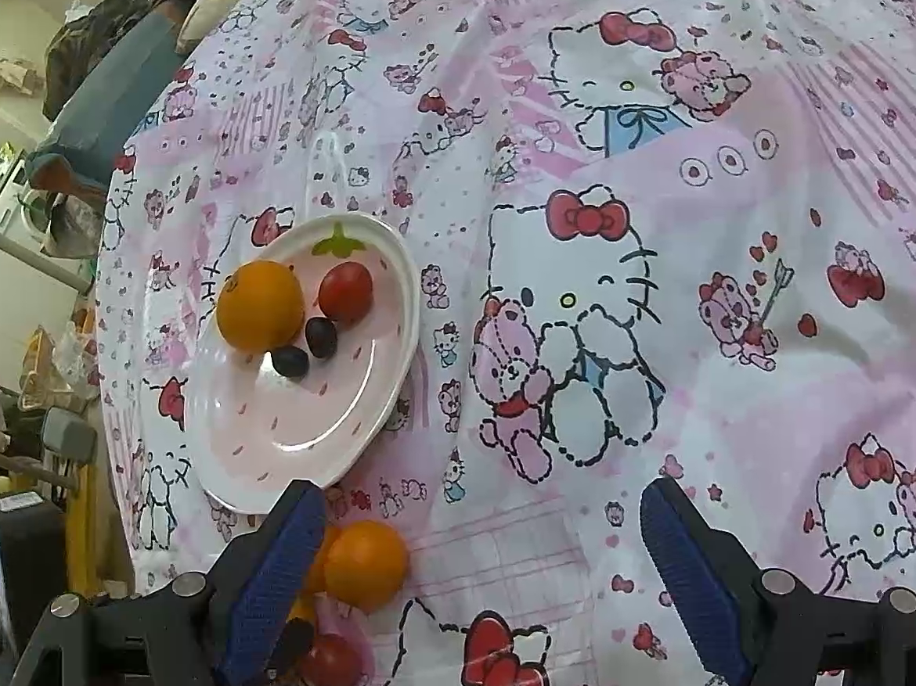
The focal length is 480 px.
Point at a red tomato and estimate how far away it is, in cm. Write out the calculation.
Pixel: (347, 285)
Endpoints: (345, 261), (345, 324)
Size in the image = 324 − 261 = 63 px
Actual size ≈ 3.8 cm
Distance = focal length × actual size ÷ size in the image = 480 × 3.8 ÷ 63 = 29.0 cm
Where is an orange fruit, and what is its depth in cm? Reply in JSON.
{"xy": [260, 309], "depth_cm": 27.8}
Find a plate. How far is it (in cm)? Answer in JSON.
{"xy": [260, 429], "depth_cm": 29.3}
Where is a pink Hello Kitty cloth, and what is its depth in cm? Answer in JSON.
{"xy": [747, 178], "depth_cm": 20.0}
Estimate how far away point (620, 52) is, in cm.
25.9
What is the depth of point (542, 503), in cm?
19.6
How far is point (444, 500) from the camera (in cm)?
21.4
